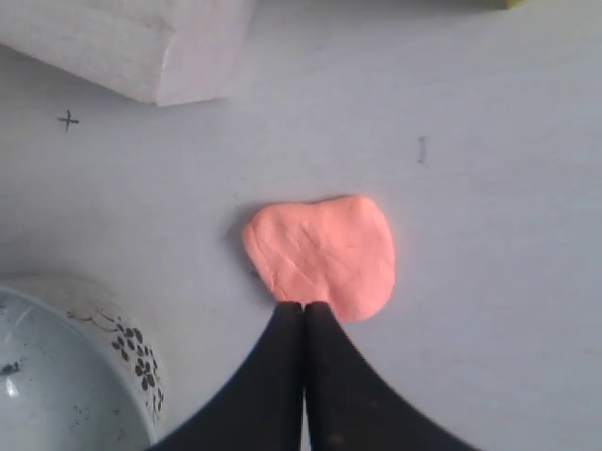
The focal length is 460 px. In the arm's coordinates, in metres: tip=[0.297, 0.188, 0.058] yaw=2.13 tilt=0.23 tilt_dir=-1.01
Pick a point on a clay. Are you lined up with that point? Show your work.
Clay: at (322, 252)
Where the gripper would land: (342, 230)
Offset right in the image ~ -0.008 m
Offset up in the image ~ -0.010 m
Image right, in the arm's axes = (cos(yaw), sin(yaw)) = (cos(2.13), sin(2.13)) = (-0.531, 0.848)
Image up, in the arm's axes = (-sin(yaw), cos(yaw)) = (-0.848, -0.531)
Move = offset right * image right + offset up * image up = -0.008 * (-0.531, 0.848) + (-0.010) * (-0.848, -0.531) = (0.013, -0.001) m
Goal = tip + move = (0.297, 0.188) + (0.013, -0.001) = (0.310, 0.187) m
Length of the move = sqrt(0.013**2 + (-0.001)**2) = 0.013 m
Lined up (within 0.02 m)? 0.013 < 0.02, so yes
